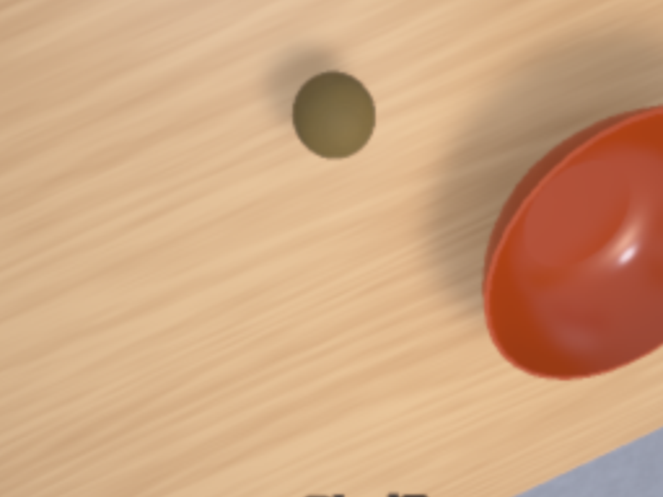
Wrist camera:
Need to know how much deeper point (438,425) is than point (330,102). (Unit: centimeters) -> ~18.8 cm
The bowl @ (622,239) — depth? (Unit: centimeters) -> ~42.3 cm
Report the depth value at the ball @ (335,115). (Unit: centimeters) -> ~29.6 cm
